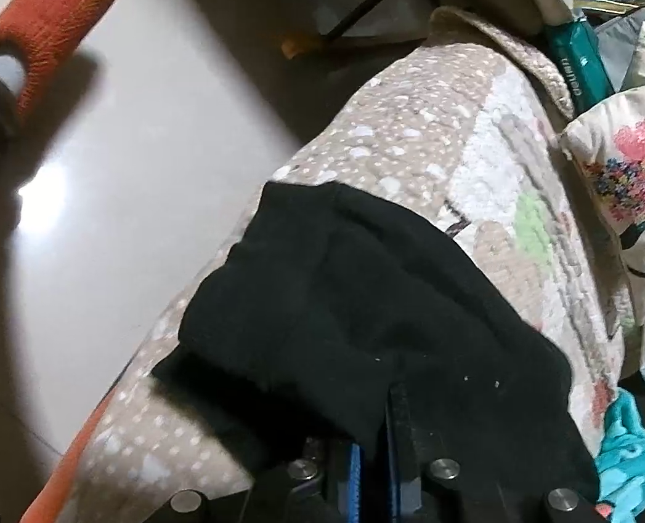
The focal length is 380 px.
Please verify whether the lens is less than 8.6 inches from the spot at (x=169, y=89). No.
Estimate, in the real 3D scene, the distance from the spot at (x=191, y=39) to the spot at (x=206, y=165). 8.6 inches.
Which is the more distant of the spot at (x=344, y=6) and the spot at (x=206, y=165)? The spot at (x=344, y=6).
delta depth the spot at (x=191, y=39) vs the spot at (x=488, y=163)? 8.7 inches.
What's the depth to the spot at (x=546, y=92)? 16.7 inches.
